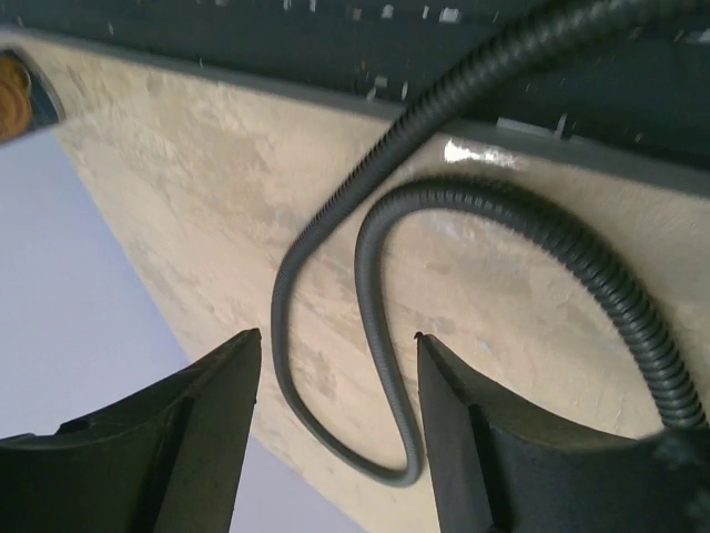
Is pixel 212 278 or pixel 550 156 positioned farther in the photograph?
pixel 212 278

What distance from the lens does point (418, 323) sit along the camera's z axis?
0.802 ft

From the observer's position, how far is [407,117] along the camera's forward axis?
0.520 ft

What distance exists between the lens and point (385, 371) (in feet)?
0.935

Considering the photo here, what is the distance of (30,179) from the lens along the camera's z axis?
52.4cm

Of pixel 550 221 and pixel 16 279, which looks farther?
pixel 16 279

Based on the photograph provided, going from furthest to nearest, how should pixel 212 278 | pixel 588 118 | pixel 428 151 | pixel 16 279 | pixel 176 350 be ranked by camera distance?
1. pixel 176 350
2. pixel 16 279
3. pixel 212 278
4. pixel 428 151
5. pixel 588 118

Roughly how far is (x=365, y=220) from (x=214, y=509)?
0.139 metres

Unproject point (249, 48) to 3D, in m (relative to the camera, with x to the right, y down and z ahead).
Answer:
(-0.054, -0.105, 0.203)

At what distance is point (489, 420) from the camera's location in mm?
77

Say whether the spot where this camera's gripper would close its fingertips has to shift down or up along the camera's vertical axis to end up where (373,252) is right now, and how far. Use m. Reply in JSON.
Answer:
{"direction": "up", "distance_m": 0.033}

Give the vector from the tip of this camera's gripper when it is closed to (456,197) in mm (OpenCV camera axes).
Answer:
(44, -52, 15)

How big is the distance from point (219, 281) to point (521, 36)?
0.353 m

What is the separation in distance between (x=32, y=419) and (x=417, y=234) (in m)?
0.730

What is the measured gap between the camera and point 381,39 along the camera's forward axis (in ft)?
0.510

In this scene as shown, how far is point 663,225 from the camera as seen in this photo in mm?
131

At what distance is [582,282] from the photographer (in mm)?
151

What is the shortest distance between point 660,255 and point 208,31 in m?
0.223

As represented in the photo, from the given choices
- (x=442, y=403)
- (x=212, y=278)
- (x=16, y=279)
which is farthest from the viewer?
(x=16, y=279)

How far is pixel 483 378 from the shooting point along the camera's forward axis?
102 millimetres

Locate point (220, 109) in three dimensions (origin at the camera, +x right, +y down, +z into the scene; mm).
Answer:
(-81, -91, 245)

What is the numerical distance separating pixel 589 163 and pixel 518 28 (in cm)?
4.6

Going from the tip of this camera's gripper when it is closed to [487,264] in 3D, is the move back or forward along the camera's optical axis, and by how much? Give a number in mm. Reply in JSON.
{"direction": "forward", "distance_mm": 38}

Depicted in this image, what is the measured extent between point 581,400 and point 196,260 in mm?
350

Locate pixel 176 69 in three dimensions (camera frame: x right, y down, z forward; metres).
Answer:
(-0.108, -0.117, 0.251)

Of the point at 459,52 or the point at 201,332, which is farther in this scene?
the point at 201,332

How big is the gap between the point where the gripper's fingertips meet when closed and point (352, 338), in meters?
0.161
